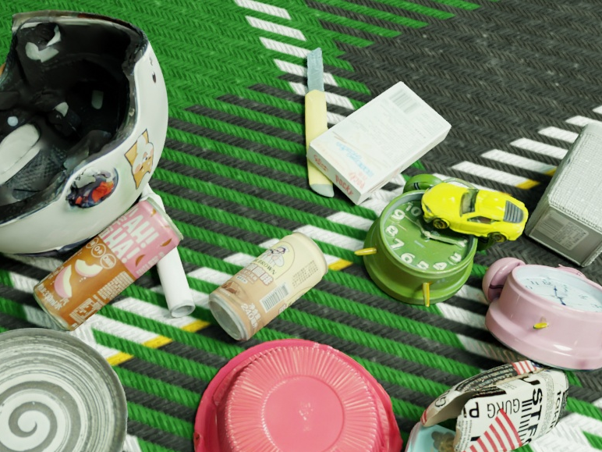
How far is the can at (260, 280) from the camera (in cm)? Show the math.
Opposite edges: (218, 323), (318, 246)
Physical size across the line of sight ≈ 12.6 cm
Apparent size = √((318 - 218)² + (323 - 246)²) = 126 px
Focal length ≈ 720 px
Distance from the camera = focal length × physical size / apparent size = 720 × 12.6 / 126 = 72.0 cm
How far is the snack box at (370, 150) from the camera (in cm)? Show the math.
Opposite edges: (330, 179), (427, 103)
Physical size across the line of sight ≈ 14.2 cm
Apparent size = √((427 - 330)² + (179 - 103)²) = 123 px
Distance from the camera = focal length × physical size / apparent size = 720 × 14.2 / 123 = 83.1 cm
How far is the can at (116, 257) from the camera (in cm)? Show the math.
Opposite edges: (47, 314), (167, 215)
Physical size across the line of sight ≈ 15.2 cm
Apparent size = √((167 - 47)² + (314 - 215)²) = 156 px
Distance from the camera = focal length × physical size / apparent size = 720 × 15.2 / 156 = 70.2 cm
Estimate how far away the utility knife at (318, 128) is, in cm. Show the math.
Opposite edges: (309, 52), (322, 195)
Physical size across the line of sight ≈ 17.0 cm
Apparent size = √((322 - 309)² + (195 - 52)²) = 144 px
Distance from the camera = focal length × physical size / apparent size = 720 × 17.0 / 144 = 85.0 cm
